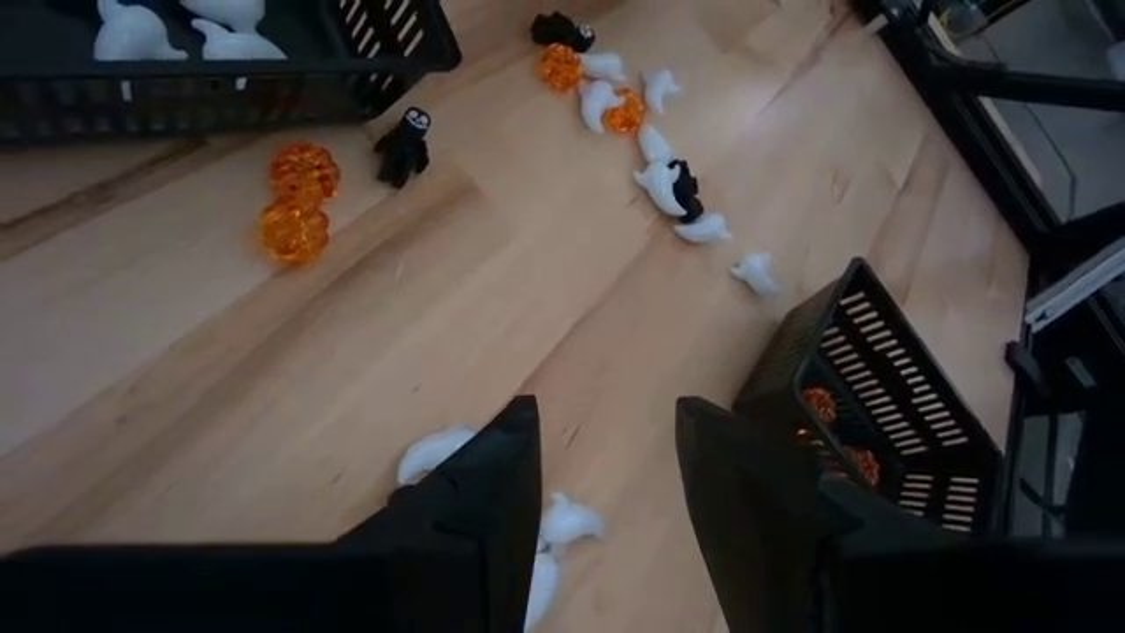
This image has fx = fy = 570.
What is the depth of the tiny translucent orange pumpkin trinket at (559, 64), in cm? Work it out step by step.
Actual span ≈ 2.5 cm
Edge pixels: (559, 44), (559, 90)
Span in the image = 90 − 44 = 46 px
Depth = focal length × actual span ÷ span in the image = 570 × 2.5 ÷ 46 = 31.0 cm
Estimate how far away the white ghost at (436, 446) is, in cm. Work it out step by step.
Actual span ≈ 3.0 cm
Edge pixels: (397, 474), (465, 427)
Span in the image = √((465 − 397)² + (474 − 427)²) = 83 px
Depth = focal length × actual span ÷ span in the image = 570 × 3.0 ÷ 83 = 20.6 cm
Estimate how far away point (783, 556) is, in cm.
6.7
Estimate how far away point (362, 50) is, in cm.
22.8
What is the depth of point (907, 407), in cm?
33.5
